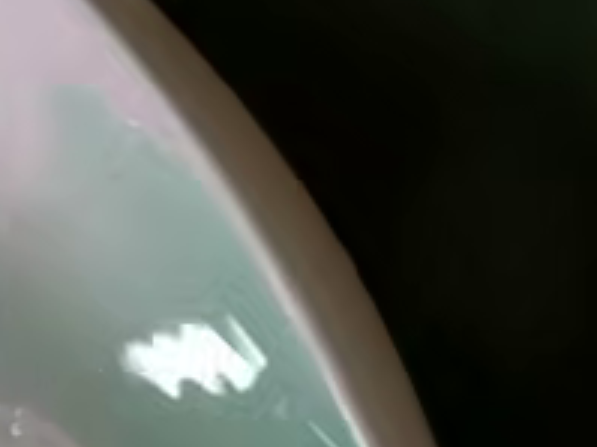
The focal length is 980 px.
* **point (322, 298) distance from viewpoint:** 11.0 cm
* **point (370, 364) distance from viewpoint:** 10.8 cm
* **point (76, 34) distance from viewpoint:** 12.2 cm
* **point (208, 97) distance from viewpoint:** 12.1 cm
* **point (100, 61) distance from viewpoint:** 12.1 cm
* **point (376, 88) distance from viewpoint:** 11.0 cm
